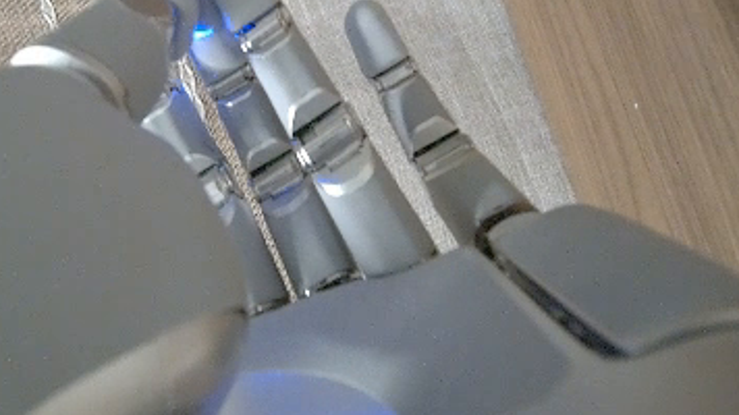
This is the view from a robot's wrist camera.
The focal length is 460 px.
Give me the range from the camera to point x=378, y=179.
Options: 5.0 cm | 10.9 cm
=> 10.9 cm
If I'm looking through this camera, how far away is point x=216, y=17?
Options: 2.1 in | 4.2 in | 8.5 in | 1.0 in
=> 4.2 in
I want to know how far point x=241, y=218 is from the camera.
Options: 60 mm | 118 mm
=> 118 mm
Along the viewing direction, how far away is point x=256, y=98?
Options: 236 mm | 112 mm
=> 112 mm
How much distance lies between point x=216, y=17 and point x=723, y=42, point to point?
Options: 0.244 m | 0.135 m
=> 0.244 m
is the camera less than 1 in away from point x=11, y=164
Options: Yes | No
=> No
